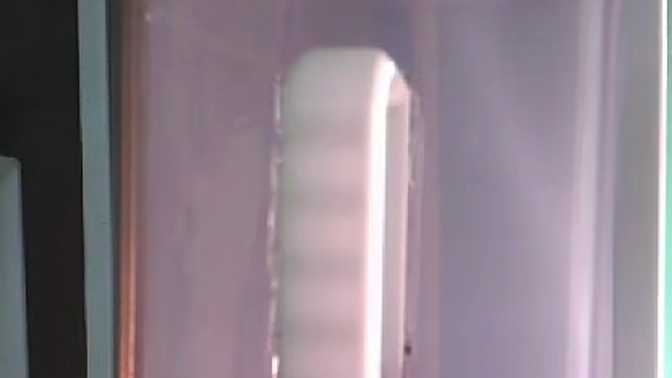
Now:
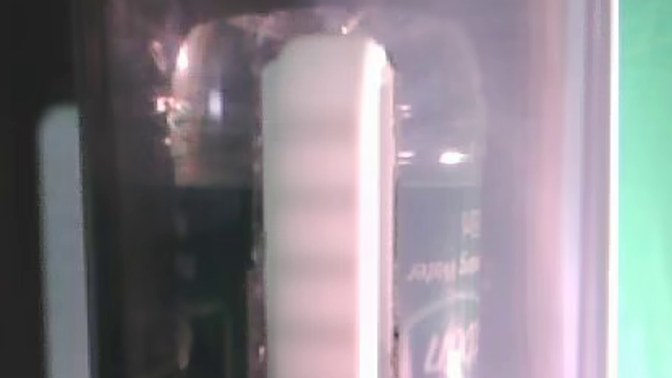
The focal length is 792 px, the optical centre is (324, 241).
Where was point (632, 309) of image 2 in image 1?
[666, 342]
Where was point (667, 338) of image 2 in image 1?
out of view
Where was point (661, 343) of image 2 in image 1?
out of view
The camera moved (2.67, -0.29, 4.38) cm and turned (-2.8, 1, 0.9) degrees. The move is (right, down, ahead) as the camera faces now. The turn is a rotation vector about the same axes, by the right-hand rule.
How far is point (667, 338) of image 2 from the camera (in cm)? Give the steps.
Match in image 1: out of view, so can't triangulate
Depth by eye ≈ 42.0 cm
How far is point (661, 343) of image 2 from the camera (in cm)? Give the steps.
Match in image 1: out of view, so can't triangulate
Depth by eye ≈ 42.1 cm
